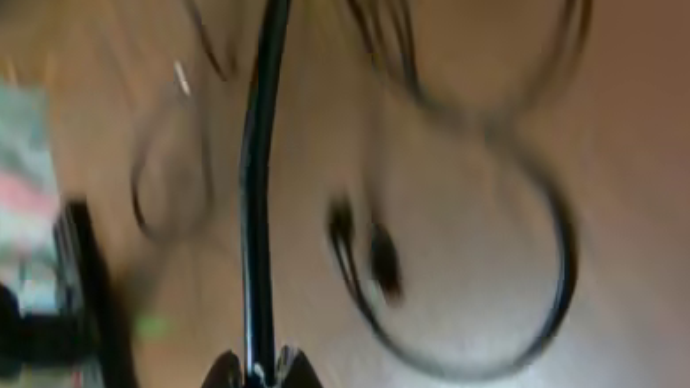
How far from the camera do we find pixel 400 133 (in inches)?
13.33

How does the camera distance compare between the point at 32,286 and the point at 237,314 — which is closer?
the point at 237,314

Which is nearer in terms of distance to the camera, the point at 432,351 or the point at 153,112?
the point at 432,351

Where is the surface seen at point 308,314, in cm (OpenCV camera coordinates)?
(-2.4, 7.7, 37.1)

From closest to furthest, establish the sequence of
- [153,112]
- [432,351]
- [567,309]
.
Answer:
[567,309]
[432,351]
[153,112]

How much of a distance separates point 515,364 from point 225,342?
9.09 inches

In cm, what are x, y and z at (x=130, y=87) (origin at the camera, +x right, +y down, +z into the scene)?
(-24.0, -11.9, 61.3)

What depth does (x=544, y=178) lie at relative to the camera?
0.909 ft

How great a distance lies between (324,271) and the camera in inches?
14.42

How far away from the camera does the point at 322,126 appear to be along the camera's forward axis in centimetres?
38.5

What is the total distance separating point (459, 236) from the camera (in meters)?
0.303

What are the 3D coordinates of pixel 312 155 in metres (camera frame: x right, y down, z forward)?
(-0.023, -0.026, 0.389)

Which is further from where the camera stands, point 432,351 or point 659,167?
point 432,351

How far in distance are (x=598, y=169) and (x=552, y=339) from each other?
0.075m

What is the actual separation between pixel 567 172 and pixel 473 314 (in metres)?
0.079

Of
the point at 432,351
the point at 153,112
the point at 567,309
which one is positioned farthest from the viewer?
the point at 153,112

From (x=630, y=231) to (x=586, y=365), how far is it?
5.8cm

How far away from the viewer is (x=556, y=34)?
28.3 cm

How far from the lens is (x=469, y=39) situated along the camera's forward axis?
31.5cm

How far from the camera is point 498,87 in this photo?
0.300m

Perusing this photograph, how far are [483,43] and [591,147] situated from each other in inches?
3.14

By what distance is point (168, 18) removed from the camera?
56.6 cm

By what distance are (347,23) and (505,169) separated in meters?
0.153
